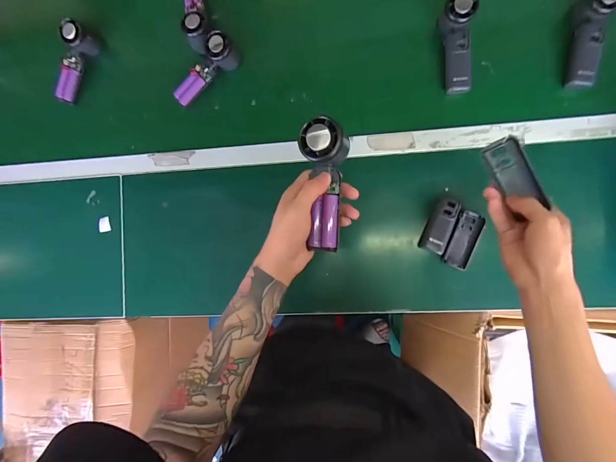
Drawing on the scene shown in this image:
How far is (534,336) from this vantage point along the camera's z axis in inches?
13.45

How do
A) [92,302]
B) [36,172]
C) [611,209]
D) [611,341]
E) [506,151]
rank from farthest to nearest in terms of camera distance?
[92,302], [36,172], [611,341], [611,209], [506,151]

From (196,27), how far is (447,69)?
18.95 inches

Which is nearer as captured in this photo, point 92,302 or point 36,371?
point 36,371

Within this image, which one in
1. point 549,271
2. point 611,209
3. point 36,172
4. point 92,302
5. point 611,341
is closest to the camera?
point 549,271

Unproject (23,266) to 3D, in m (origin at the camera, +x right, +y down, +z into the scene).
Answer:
(-0.782, 0.096, 0.841)

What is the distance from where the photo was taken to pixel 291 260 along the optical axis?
1.219 ft

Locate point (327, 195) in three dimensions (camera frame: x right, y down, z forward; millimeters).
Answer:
(24, -44, 380)

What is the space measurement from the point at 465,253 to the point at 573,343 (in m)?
0.249

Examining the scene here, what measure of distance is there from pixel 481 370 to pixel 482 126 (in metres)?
0.452

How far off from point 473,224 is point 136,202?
69.1 centimetres

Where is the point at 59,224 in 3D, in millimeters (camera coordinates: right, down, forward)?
(-718, -19, 885)

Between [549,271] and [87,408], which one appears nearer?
[549,271]

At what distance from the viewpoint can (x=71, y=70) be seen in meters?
0.641

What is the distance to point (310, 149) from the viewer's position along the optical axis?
37.0 cm

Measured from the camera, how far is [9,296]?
2.671 ft

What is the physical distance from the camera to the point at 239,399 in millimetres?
343

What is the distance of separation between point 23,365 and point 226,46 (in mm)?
1021

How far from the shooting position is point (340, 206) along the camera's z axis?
0.390 m

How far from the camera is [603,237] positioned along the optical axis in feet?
1.904

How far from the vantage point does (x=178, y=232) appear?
776mm

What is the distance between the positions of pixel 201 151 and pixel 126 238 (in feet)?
0.813

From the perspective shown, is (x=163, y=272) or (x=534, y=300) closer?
(x=534, y=300)
